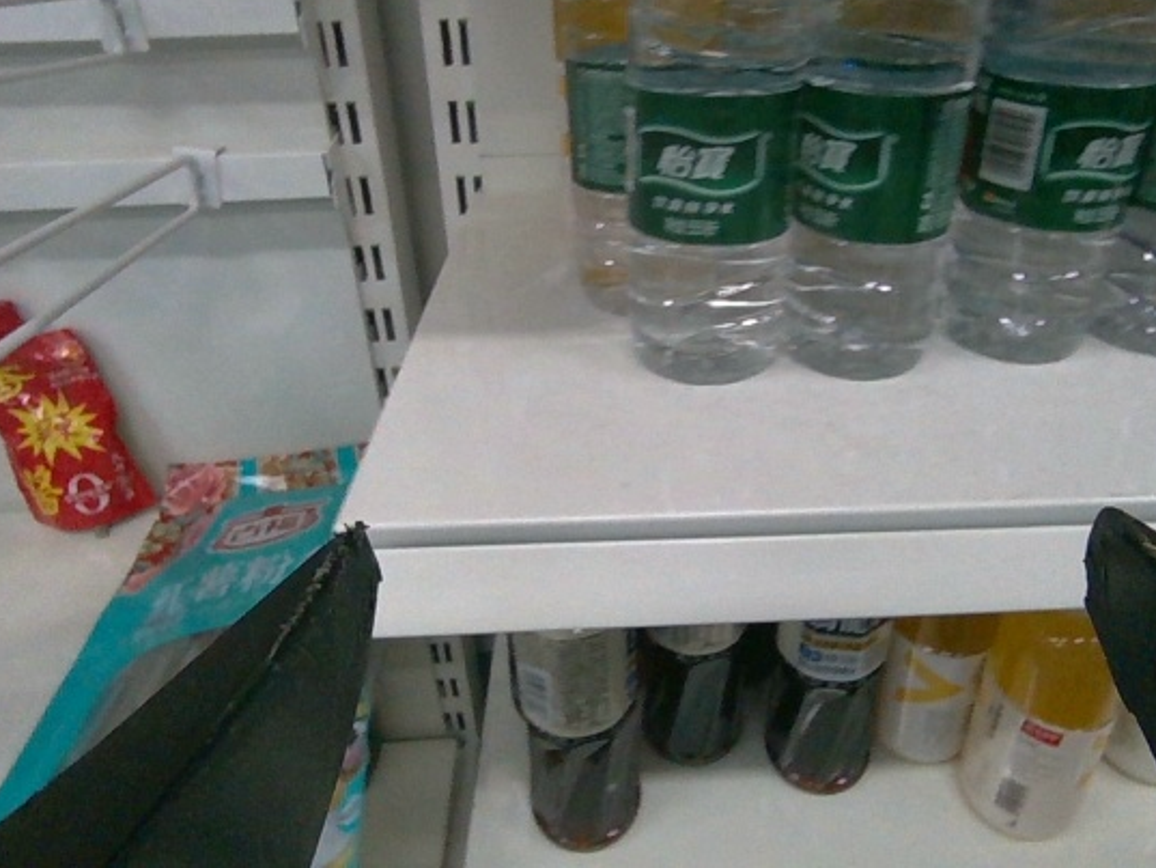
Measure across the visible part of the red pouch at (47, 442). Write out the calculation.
Actual size ~ 8.4 cm
Edge pixels: (11, 460), (114, 412)
Size in the image = sqrt((114 - 11)**2 + (460 - 412)**2) = 114 px
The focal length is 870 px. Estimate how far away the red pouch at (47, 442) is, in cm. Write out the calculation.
Depth = focal length * actual size / size in the image = 870 * 8.4 / 114 = 64.1 cm
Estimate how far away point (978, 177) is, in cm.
34.0
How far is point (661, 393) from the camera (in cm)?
34.8
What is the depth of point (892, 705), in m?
0.507
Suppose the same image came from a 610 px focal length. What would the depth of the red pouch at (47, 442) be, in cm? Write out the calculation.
Depth = focal length * actual size / size in the image = 610 * 8.4 / 114 = 44.9 cm
